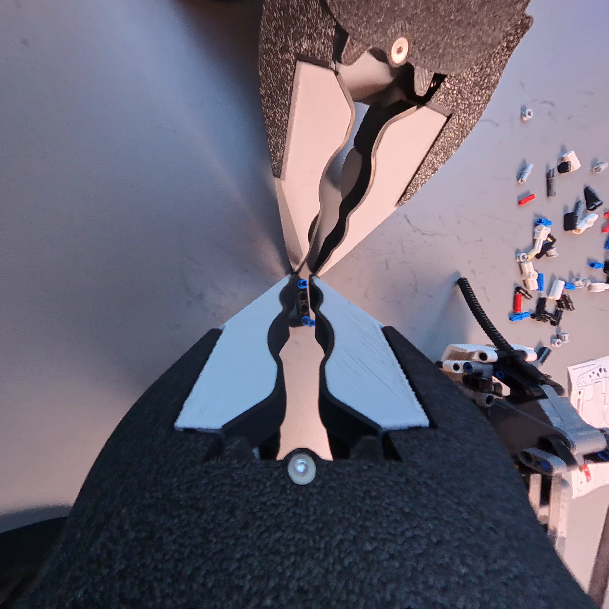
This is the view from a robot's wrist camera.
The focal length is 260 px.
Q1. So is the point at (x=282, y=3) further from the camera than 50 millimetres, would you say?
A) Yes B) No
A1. A

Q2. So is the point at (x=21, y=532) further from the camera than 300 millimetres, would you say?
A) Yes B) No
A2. B

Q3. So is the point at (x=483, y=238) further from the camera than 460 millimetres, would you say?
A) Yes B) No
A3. B

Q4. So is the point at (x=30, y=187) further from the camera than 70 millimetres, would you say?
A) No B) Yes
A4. B

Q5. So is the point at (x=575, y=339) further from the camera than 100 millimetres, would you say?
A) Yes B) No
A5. A

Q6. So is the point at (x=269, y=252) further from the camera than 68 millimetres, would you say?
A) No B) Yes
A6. B

